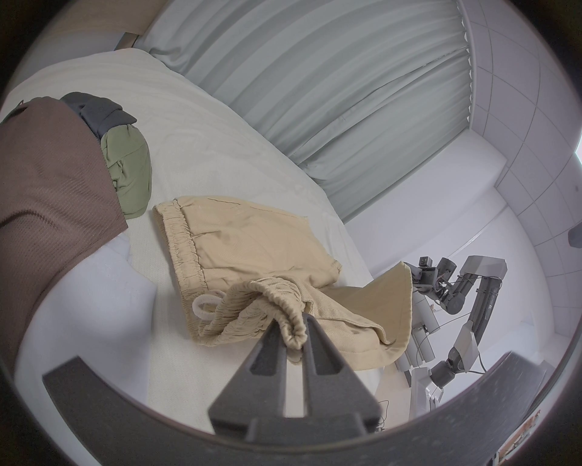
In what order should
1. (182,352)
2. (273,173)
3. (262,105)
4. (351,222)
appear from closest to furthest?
1. (182,352)
2. (273,173)
3. (262,105)
4. (351,222)

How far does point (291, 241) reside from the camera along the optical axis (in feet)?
1.169

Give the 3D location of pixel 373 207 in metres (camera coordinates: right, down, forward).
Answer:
(1.172, -0.367, 2.061)

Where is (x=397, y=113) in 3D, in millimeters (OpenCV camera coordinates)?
(992, -1107, 1057)

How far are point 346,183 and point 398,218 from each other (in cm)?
89.2

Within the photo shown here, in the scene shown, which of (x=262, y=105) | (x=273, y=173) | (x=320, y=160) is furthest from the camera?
(x=320, y=160)

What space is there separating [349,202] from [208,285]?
2.106m

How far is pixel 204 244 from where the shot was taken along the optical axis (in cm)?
17.1

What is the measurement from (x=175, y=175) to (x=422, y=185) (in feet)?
8.254

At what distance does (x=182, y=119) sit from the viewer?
311 mm

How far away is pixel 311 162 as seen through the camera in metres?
1.366

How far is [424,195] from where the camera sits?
166.3 centimetres

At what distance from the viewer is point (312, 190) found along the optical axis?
116.3 centimetres

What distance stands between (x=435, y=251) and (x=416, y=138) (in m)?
1.681

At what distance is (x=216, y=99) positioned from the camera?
70.0 centimetres

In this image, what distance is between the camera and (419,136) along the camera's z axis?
1.311m

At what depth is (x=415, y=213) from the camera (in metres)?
1.724

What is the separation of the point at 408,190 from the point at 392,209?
0.351m

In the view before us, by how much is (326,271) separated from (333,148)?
1262 mm

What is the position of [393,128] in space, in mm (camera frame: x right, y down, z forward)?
(1003, -1026, 1186)

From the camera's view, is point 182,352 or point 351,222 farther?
point 351,222

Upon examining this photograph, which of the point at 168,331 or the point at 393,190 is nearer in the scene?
the point at 168,331

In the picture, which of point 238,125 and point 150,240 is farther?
point 238,125
